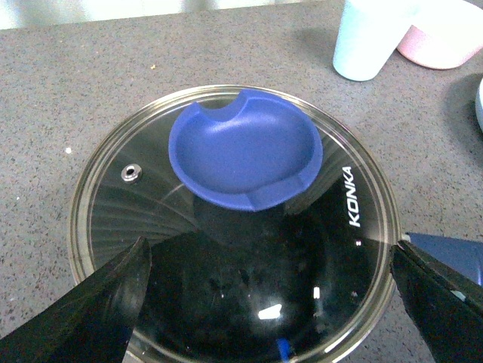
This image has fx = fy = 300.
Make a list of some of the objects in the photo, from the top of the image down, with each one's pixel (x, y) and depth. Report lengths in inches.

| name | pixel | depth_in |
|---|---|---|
| light blue cup | [370, 31] | 11.9 |
| white bowl | [479, 96] | 12.4 |

